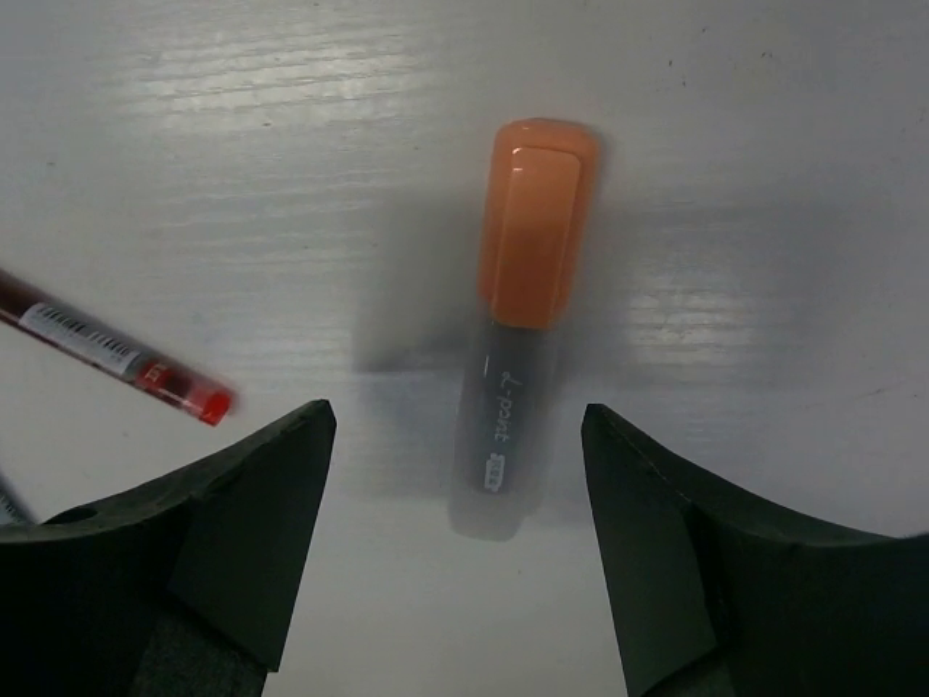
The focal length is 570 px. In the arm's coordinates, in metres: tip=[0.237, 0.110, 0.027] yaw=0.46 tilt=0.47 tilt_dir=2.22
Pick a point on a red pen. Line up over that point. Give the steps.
Red pen: at (82, 337)
Going straight down, the gripper lands at: (462, 391)
Offset right in the image ≈ -0.105 m
Offset up in the image ≈ 0.015 m
Image right, in the arm's axes = (cos(yaw), sin(yaw)) = (cos(0.46), sin(0.46)) = (0.896, 0.444)
Image up, in the arm's axes = (-sin(yaw), cos(yaw)) = (-0.444, 0.896)
Move = offset right * image right + offset up * image up = -0.105 * (0.896, 0.444) + 0.015 * (-0.444, 0.896) = (-0.101, -0.033) m
Goal = tip + move = (0.237, 0.110) + (-0.101, -0.033) = (0.136, 0.077) m
Distance to move = sqrt((-0.101)^2 + (-0.033)^2) = 0.106 m
Already lined up (within 0.02 m)? 0.106 >= 0.02, so no
